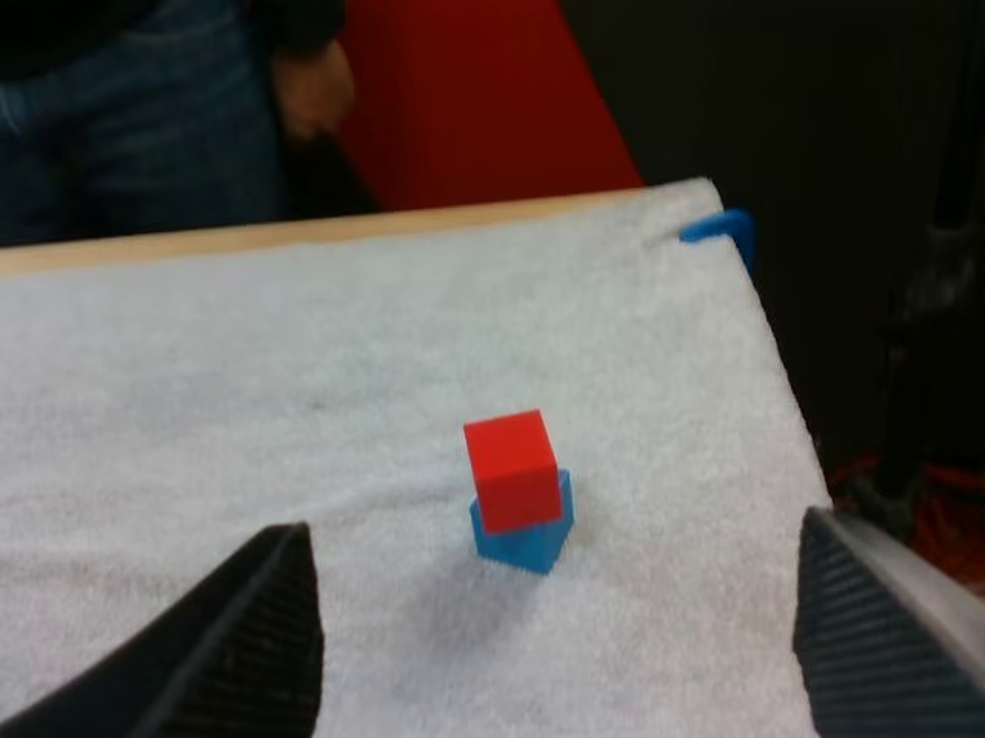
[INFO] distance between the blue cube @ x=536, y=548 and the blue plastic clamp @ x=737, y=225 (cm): 35.0
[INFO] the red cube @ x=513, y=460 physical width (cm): 3.8
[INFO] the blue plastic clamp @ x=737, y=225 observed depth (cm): 71.0
